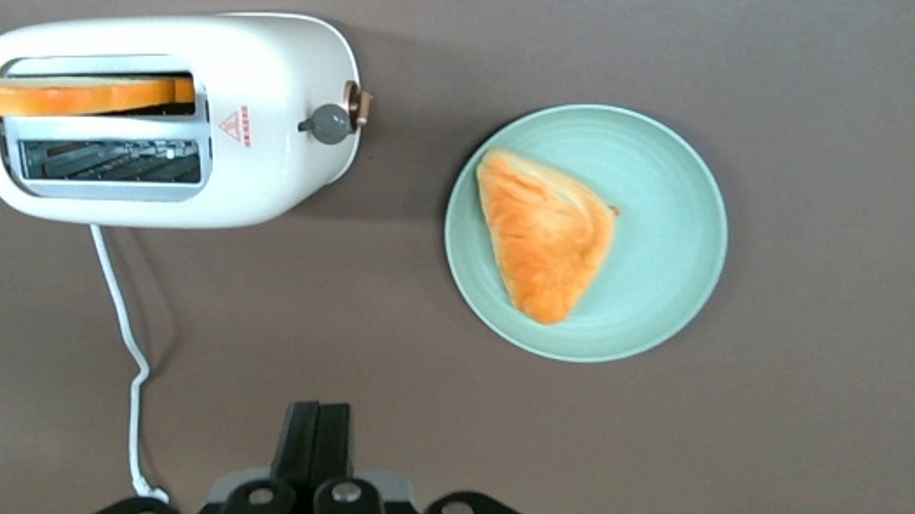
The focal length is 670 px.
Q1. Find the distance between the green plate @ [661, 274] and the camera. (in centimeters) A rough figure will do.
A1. 51 cm.

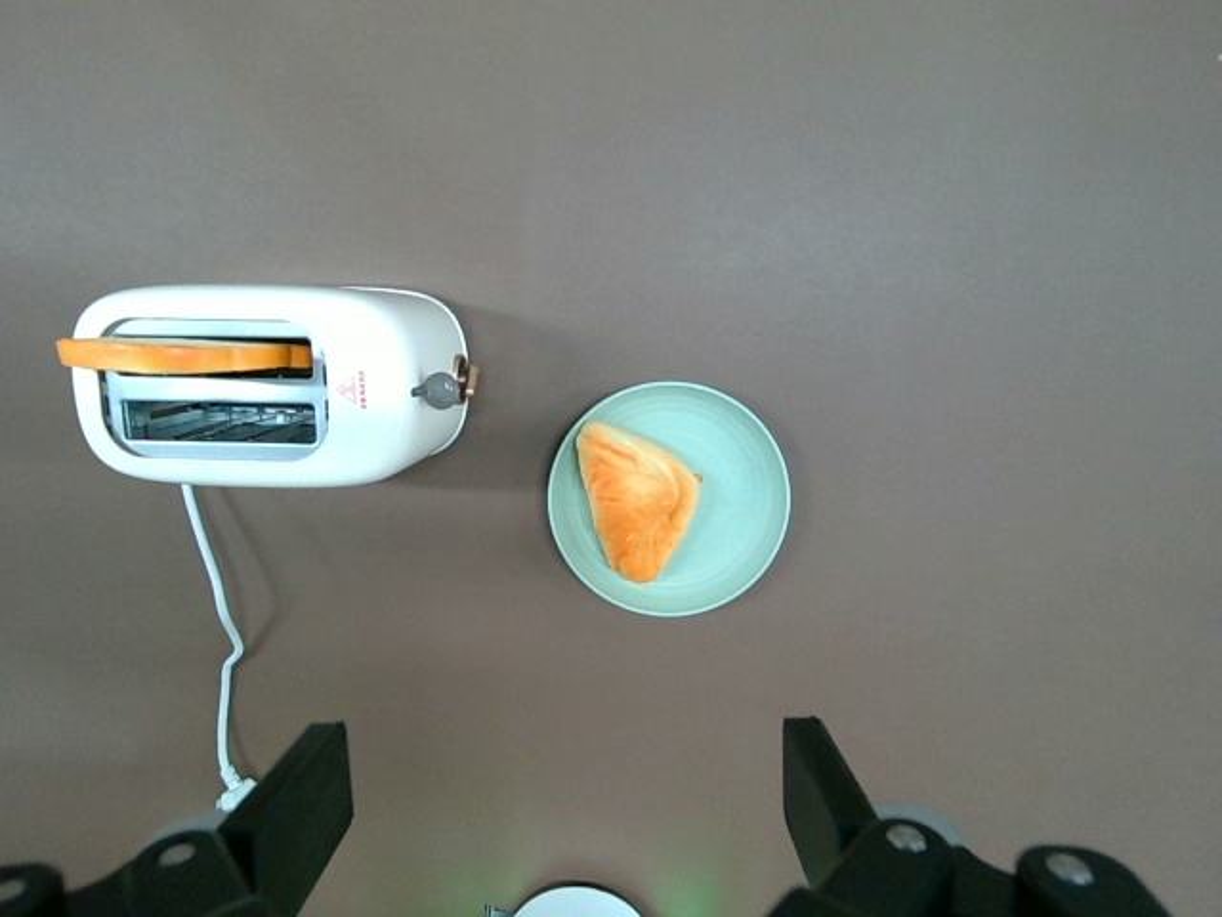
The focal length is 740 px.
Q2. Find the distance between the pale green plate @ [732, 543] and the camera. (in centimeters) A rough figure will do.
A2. 63 cm.

